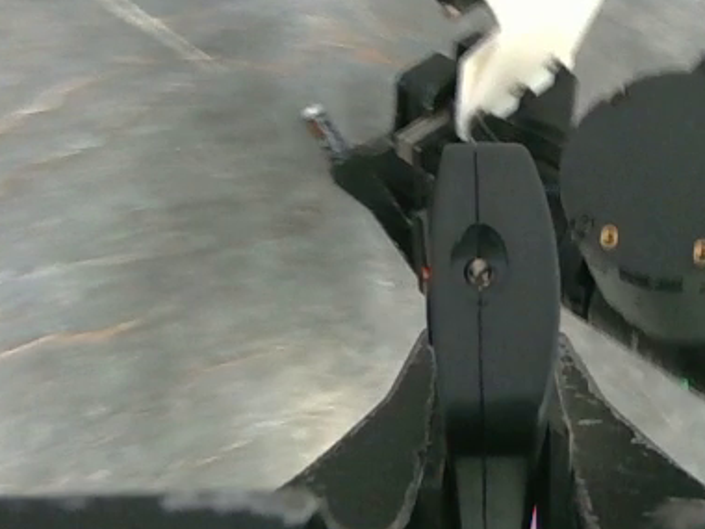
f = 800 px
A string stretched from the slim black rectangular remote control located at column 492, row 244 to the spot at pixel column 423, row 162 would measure 17.2 cm.
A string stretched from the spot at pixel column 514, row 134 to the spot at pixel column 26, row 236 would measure 20.4 cm.
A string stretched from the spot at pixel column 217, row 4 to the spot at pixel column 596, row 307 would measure 23.5 cm.
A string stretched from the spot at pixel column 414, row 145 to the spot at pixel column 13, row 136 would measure 17.9 cm.
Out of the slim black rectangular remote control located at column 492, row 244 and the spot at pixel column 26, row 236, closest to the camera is the slim black rectangular remote control located at column 492, row 244.
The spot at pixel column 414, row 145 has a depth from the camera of 25.8 cm.
